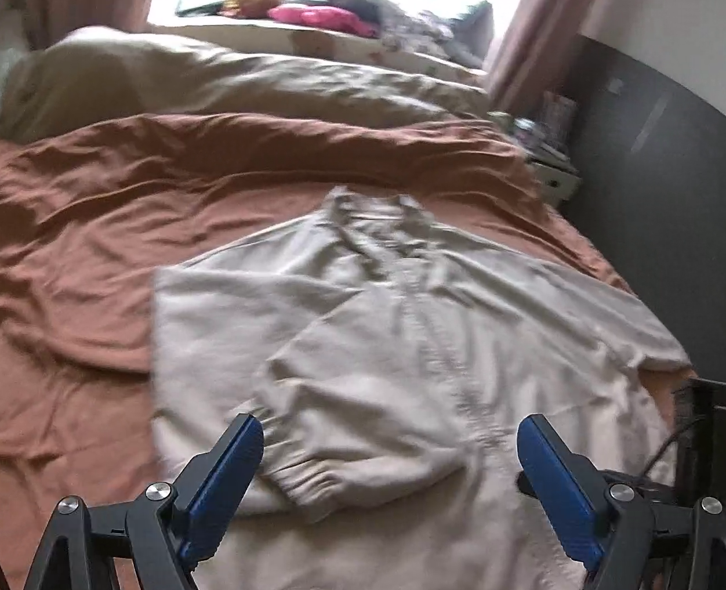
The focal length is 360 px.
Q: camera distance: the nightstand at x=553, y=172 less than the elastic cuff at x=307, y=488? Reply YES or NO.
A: NO.
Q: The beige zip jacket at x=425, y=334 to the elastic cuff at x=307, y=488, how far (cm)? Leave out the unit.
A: 23.2
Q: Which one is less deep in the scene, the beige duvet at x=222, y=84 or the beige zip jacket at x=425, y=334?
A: beige zip jacket
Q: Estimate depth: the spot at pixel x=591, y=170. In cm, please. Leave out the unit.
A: 143.8
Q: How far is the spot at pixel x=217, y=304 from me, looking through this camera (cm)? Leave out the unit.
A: 37.3
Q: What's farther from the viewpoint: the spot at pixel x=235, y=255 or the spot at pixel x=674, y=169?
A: spot at pixel x=674, y=169
